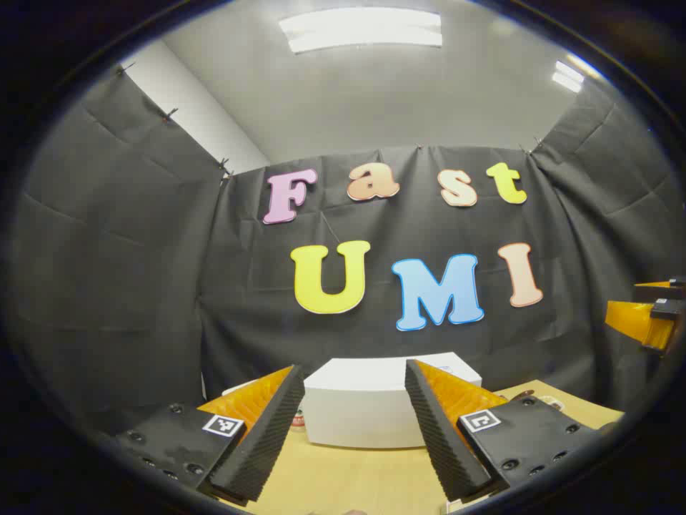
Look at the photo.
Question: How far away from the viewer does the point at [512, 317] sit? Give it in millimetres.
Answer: 718mm.

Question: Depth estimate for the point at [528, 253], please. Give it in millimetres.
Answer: 802mm.

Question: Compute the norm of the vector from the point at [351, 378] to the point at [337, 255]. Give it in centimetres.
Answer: 59.1cm.

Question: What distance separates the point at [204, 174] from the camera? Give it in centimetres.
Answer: 113.8cm.

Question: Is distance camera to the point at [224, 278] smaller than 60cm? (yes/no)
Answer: No.

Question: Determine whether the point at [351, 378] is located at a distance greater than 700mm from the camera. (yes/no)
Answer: No.

